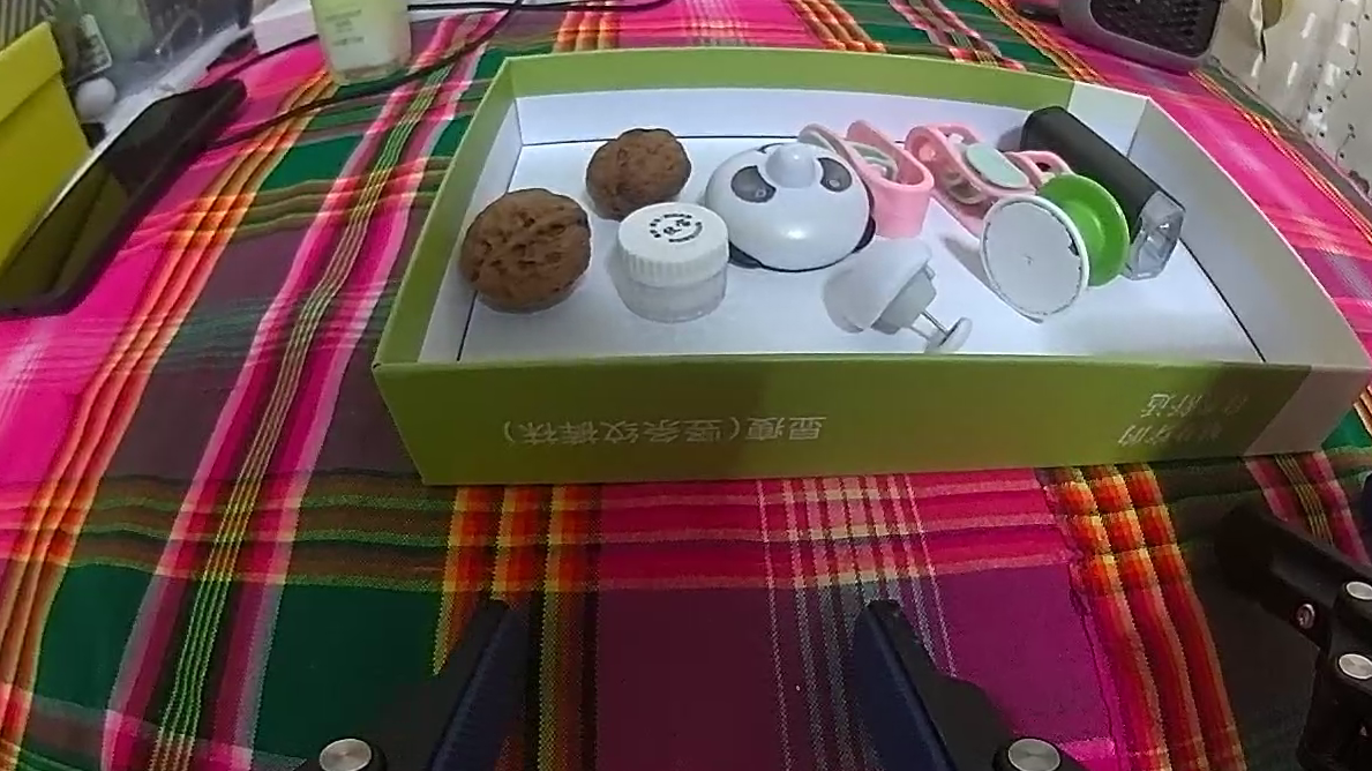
- How far is the green-walled box tray at 594,388 from me, looking through this camera?
A: 30.8cm
B: 12.1cm
C: 19.3cm
D: 7.6cm
- B
- Width across the white jar at 672,253, please.
A: 5.7cm
B: 2.7cm
- B
- How far away from the viewer does the white jar at 672,253 sit?
A: 30.6cm
B: 58.5cm
C: 16.0cm
- C
